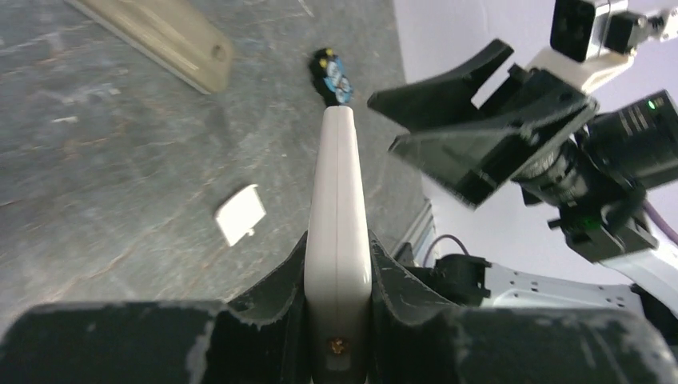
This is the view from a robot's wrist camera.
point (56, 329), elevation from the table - 0.180 m
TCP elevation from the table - 0.147 m
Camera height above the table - 0.221 m
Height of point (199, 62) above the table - 0.021 m
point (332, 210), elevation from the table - 0.168 m
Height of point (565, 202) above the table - 0.248 m
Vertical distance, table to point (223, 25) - 0.000 m
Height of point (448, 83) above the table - 0.167 m
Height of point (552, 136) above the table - 0.235 m
